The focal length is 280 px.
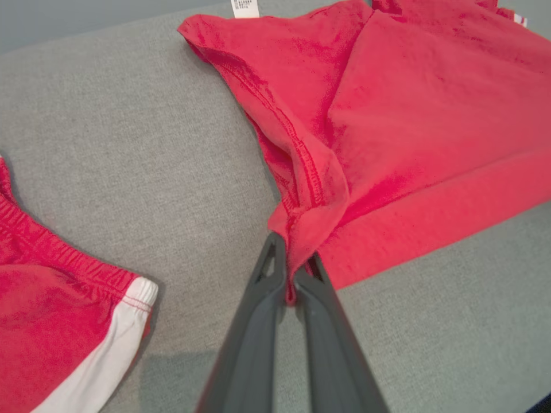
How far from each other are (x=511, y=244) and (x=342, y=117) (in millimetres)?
192

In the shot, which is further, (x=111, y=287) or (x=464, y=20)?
(x=464, y=20)

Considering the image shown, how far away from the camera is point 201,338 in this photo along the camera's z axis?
0.643ft

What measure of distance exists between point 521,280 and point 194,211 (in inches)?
11.43

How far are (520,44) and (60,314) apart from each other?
0.489 metres

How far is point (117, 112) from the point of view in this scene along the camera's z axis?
0.250 metres

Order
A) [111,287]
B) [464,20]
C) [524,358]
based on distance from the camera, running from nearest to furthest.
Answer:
[111,287] → [524,358] → [464,20]

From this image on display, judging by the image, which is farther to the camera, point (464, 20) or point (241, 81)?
point (464, 20)

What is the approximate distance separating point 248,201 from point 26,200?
0.551 ft

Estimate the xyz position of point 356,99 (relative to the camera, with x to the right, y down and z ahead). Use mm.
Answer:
(71, -95, 248)

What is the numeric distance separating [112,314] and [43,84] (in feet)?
0.737

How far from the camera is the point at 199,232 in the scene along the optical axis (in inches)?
8.56

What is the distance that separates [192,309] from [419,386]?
18.4cm

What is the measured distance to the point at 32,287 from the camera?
0.547ft

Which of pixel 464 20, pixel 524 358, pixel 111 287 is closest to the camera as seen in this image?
pixel 111 287

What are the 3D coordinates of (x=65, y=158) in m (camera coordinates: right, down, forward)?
(-0.168, -0.038, 0.233)

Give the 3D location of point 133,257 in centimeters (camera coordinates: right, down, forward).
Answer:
(-10.3, 3.7, 20.9)

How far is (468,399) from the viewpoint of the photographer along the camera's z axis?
0.671ft

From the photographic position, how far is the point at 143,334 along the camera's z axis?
0.602 ft

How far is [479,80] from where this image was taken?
27.0 cm

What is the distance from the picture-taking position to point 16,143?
0.237 meters

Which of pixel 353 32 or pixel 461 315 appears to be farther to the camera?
pixel 353 32

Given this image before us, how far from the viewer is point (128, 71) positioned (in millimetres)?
269
